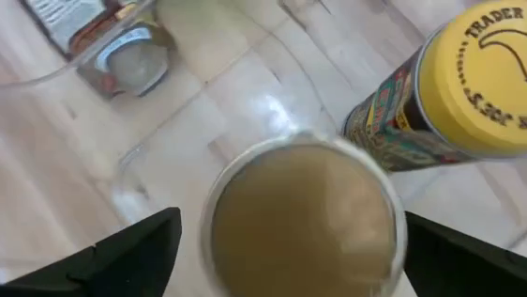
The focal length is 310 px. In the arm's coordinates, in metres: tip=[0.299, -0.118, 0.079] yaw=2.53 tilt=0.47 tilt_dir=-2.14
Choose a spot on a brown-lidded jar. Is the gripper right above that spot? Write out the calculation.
Brown-lidded jar: pixel (303, 230)
Where the gripper would land: (290, 222)
Offset right in the picture: about 0.001 m
Offset up in the picture: about 0.000 m
Picture right, in the arm's axes = (cos(yaw), sin(yaw)) = (cos(2.53), sin(2.53)) = (-0.819, 0.574)
Picture up, in the arm's axes = (-sin(yaw), cos(yaw)) = (-0.574, -0.819)
Move = offset right * picture right + offset up * picture up = 0.001 * (-0.819, 0.574) + 0.000 * (-0.574, -0.819) = (-0.001, 0.001) m
Target = tip + move = (0.299, -0.118) + (-0.001, 0.001) = (0.298, -0.117) m
Length of the move = sqrt((-0.001)^2 + 0.001^2) = 0.001 m
Lined up (within 0.02 m)? 0.001 < 0.02, so yes
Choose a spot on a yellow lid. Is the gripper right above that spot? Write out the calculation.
Yellow lid: pixel (494, 80)
Where the gripper would land: (290, 222)
Offset right in the picture: about 0.059 m
Offset up in the picture: about 0.044 m
Picture right, in the arm's axes = (cos(yaw), sin(yaw)) = (cos(2.53), sin(2.53)) = (-0.819, 0.574)
Picture up, in the arm's axes = (-sin(yaw), cos(yaw)) = (-0.574, -0.819)
Move = offset right * picture right + offset up * picture up = 0.059 * (-0.819, 0.574) + 0.044 * (-0.574, -0.819) = (-0.074, -0.002) m
Target = tip + move = (0.299, -0.118) + (-0.074, -0.002) = (0.225, -0.120) m
Length of the move = sqrt((-0.074)^2 + (-0.002)^2) = 0.074 m
Lined up (within 0.02 m)? 0.074 >= 0.02, so no
